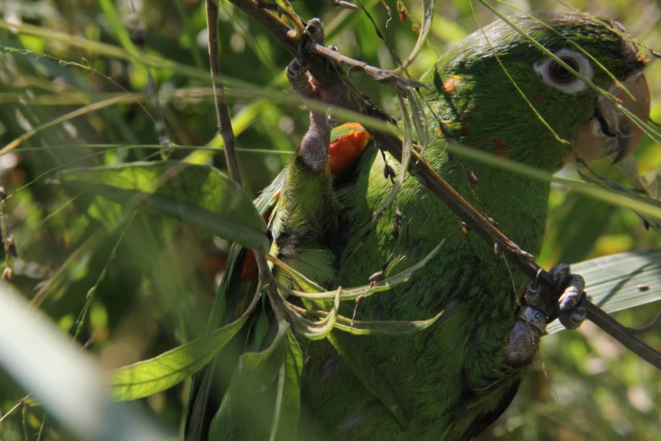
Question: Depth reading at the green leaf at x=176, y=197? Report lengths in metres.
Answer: 0.225 m

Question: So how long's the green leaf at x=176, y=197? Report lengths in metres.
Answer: 0.050 m

